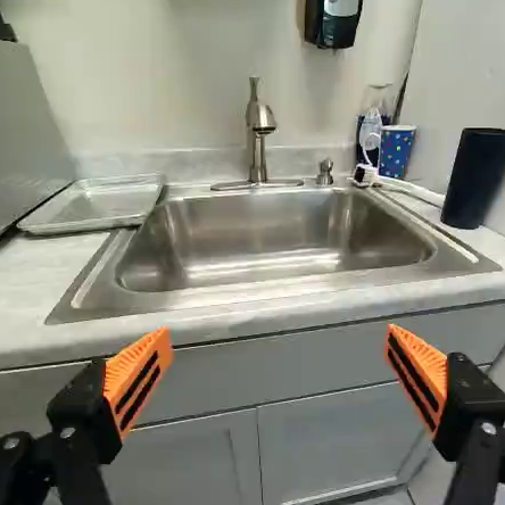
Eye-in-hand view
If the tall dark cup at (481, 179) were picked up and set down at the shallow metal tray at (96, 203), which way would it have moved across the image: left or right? Left
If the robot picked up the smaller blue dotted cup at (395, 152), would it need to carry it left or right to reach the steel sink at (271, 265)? Left
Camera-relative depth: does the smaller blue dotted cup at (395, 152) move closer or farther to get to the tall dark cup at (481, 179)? Closer
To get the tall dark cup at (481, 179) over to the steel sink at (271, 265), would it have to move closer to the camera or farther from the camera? Farther
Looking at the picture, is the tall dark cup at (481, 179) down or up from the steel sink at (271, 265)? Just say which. Up
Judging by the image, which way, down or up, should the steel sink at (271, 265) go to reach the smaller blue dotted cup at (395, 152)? Up
